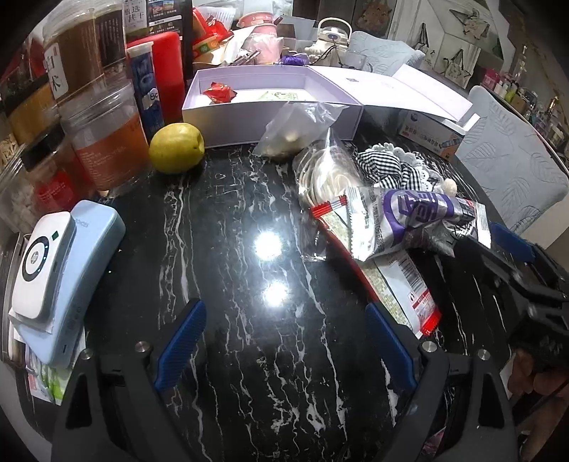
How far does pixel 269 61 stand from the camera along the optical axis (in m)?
0.338

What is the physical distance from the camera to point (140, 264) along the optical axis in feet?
0.494

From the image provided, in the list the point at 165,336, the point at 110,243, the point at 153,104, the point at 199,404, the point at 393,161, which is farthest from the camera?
the point at 153,104

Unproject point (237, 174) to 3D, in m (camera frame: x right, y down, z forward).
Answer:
(-0.048, -0.067, 0.214)

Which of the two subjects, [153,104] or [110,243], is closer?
[110,243]

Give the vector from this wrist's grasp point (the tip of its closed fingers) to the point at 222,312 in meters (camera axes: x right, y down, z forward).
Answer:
(-0.042, 0.015, 0.010)

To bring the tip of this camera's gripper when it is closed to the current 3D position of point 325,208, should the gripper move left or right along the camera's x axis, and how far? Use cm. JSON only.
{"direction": "right", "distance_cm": 3.3}

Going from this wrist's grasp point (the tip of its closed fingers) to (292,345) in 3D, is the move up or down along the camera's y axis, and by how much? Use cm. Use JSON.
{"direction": "down", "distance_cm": 3.5}

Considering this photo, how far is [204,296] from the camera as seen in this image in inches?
5.69

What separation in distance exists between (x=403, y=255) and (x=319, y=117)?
0.140 meters

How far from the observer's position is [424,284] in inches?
5.99

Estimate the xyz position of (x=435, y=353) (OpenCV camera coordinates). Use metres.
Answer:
(0.059, 0.044, 0.061)

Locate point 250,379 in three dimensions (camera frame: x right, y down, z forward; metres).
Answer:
(-0.021, 0.088, 0.117)

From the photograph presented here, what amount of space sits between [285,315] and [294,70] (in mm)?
439

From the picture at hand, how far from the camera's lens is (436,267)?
0.176 metres

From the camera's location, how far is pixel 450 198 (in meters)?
0.121

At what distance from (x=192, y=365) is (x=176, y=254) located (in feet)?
0.284

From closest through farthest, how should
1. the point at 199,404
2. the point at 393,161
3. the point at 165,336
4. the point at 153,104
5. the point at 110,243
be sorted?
the point at 165,336
the point at 199,404
the point at 110,243
the point at 393,161
the point at 153,104

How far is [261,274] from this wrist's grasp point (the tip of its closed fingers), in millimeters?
34

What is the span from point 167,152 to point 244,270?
132 mm

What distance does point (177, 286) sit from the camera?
14.6 cm

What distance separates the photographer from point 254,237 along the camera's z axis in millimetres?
175

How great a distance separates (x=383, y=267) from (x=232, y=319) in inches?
4.48

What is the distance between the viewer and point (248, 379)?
0.384 feet

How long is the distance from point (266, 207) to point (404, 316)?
14.6 centimetres

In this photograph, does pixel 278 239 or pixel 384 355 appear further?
pixel 278 239

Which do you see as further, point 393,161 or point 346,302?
point 393,161
